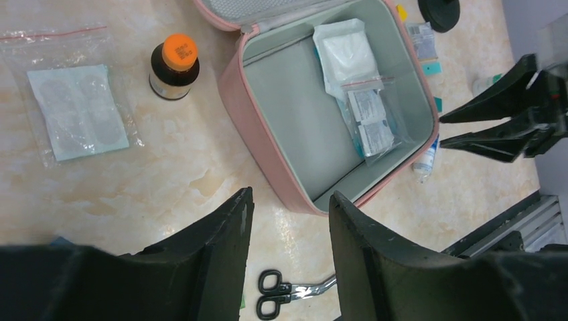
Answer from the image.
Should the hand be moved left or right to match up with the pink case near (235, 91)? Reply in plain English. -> The answer is left.
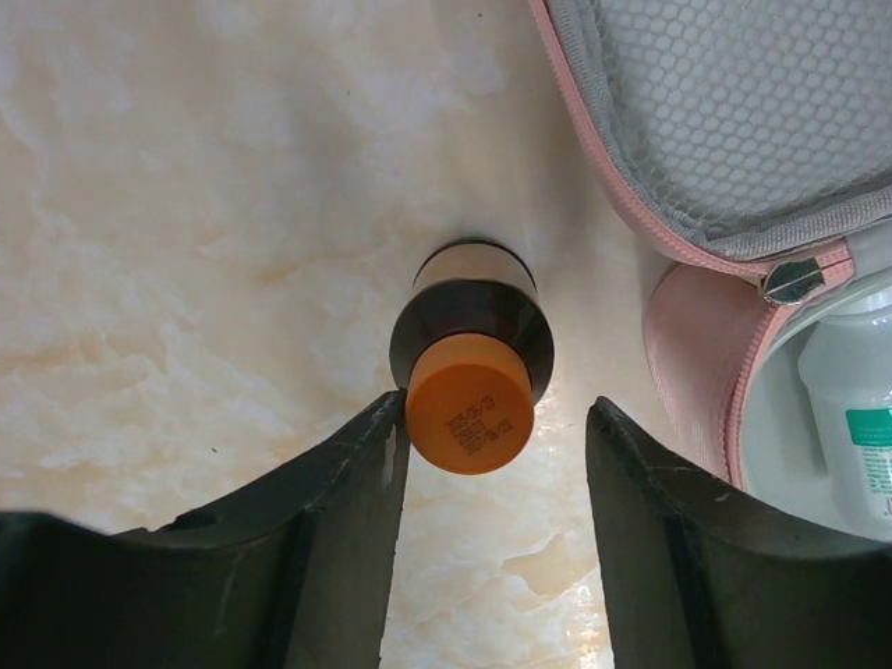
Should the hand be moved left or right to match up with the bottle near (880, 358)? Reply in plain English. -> The answer is right.
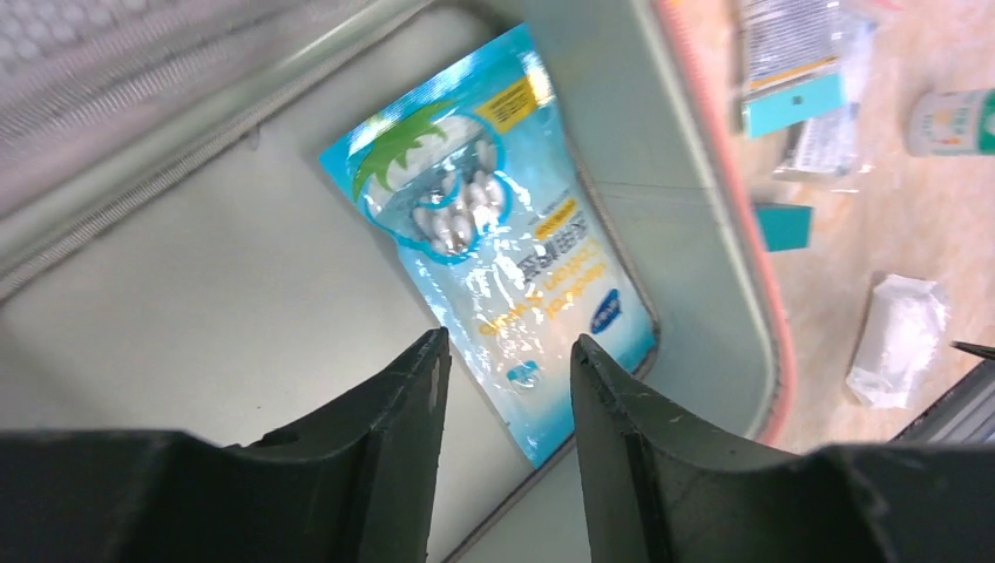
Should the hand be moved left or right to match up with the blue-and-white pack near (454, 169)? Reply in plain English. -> The answer is left.
